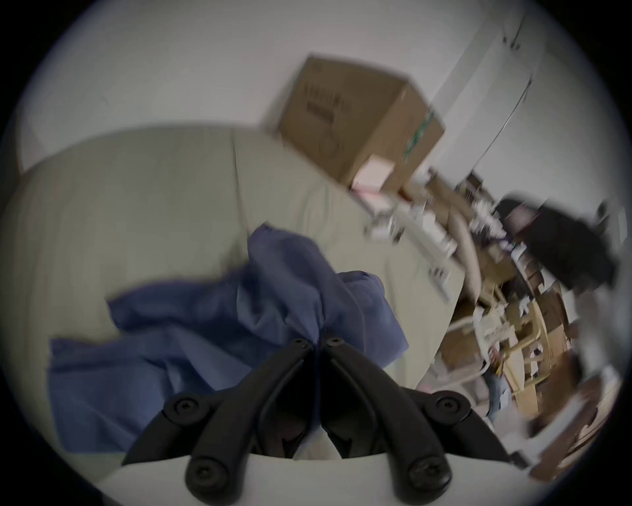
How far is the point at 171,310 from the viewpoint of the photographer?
17.3 cm

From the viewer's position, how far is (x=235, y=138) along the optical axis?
0.609 m

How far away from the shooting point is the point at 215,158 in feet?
1.502

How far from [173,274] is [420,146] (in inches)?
39.28

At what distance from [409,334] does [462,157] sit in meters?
2.753

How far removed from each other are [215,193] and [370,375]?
1.402 ft

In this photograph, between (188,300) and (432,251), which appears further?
(432,251)

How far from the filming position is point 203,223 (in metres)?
0.301

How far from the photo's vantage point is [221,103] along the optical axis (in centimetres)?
60.8

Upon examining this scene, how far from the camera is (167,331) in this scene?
0.152m

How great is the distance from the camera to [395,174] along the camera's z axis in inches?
31.24

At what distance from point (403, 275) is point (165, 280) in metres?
0.515

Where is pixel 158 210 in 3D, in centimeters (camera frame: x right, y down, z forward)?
(-30.1, -8.2, 26.9)

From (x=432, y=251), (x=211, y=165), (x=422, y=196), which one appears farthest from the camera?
(x=422, y=196)

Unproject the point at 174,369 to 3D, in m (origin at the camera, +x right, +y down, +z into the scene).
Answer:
(-0.149, 0.122, 0.135)

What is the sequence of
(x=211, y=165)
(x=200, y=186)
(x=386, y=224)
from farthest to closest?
(x=386, y=224), (x=211, y=165), (x=200, y=186)

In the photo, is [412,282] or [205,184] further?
[412,282]

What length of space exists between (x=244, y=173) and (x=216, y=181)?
0.095 metres

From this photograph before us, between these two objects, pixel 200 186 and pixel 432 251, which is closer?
pixel 200 186

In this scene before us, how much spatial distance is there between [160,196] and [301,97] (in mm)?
813

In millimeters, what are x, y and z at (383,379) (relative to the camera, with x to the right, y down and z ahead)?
(26, 49, 59)

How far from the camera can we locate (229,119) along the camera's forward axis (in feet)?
2.297

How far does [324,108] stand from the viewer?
633mm
